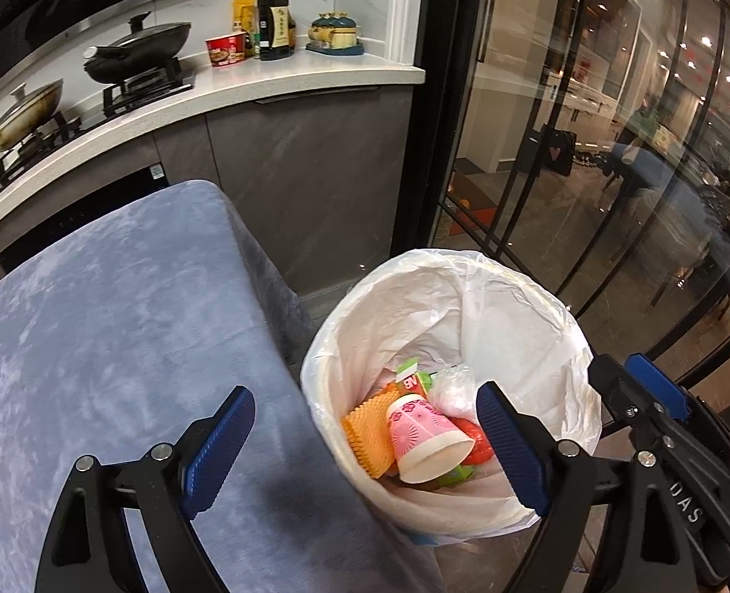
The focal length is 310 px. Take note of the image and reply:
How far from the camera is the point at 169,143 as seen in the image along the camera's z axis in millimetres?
499

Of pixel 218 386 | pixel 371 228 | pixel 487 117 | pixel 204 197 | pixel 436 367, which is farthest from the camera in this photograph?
pixel 371 228

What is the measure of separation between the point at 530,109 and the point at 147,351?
708mm

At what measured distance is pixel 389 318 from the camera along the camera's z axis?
1.097 feet

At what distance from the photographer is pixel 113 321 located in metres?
0.22

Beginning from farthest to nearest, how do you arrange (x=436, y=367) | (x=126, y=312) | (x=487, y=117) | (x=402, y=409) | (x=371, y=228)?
(x=371, y=228), (x=487, y=117), (x=436, y=367), (x=402, y=409), (x=126, y=312)

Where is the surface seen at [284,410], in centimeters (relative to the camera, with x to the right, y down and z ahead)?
(-5.5, 7.8, 19.8)

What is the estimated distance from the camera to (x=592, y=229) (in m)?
0.46

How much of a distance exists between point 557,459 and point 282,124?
0.73 m

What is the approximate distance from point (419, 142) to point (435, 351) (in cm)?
63.5

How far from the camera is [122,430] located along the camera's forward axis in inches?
6.51

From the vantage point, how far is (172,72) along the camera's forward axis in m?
0.54

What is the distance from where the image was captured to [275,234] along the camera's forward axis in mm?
831

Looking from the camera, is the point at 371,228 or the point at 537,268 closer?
the point at 537,268

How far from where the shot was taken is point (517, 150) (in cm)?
54.6

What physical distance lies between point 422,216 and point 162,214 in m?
0.76

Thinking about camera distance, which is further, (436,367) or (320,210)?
(320,210)

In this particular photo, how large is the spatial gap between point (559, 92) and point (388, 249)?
81.6 centimetres

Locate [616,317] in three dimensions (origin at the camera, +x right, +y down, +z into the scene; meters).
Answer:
(0.484, 0.040, 0.451)

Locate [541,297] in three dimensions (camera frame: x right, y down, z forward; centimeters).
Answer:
(17.9, 0.0, 27.7)

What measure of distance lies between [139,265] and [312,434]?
25.1 centimetres

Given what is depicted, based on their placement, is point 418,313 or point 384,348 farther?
point 384,348

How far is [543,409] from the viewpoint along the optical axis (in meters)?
0.27
